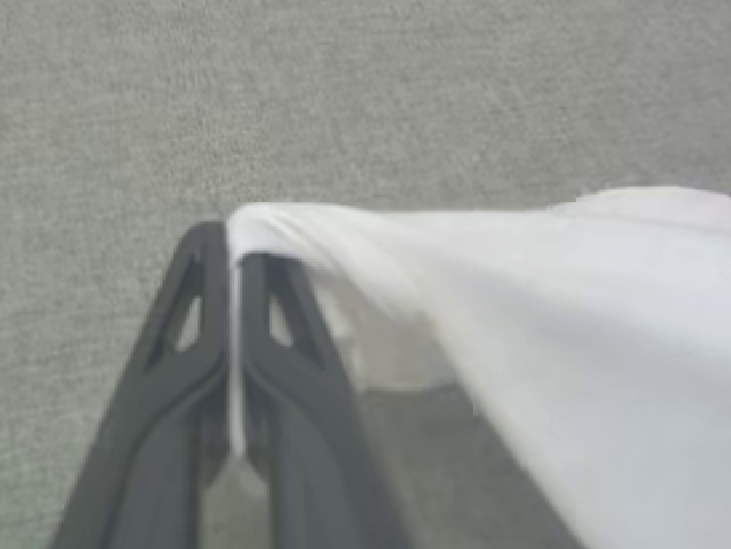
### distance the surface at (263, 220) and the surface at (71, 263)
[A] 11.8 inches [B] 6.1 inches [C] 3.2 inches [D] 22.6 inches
[C] 3.2 inches

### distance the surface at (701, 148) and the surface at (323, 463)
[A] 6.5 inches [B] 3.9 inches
[A] 6.5 inches

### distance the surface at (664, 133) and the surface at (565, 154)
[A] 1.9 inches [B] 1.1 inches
[B] 1.1 inches

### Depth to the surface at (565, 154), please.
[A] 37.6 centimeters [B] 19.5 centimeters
[B] 19.5 centimeters

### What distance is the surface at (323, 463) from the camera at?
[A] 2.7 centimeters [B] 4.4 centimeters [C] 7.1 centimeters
[C] 7.1 centimeters

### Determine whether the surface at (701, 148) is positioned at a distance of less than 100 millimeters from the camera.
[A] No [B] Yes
[A] No

